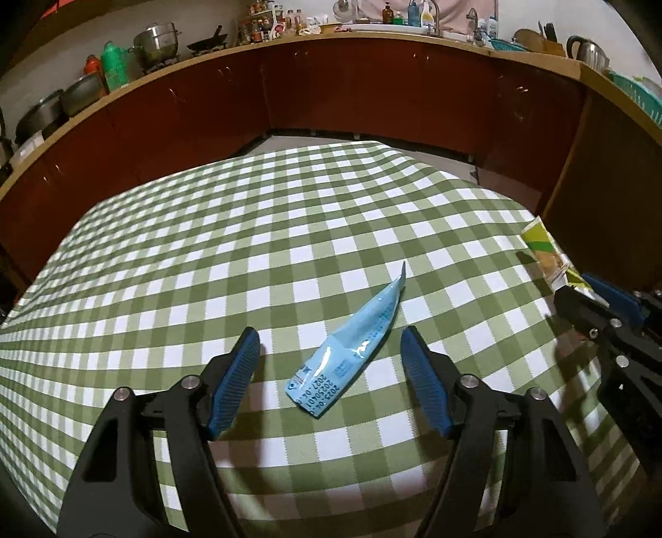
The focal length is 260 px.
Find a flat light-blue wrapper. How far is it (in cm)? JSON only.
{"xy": [352, 348], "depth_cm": 11.5}
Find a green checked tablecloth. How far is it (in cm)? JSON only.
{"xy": [232, 257], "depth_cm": 17.3}
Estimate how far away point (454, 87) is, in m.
1.030
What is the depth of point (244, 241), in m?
0.188
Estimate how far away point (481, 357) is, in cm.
11.1
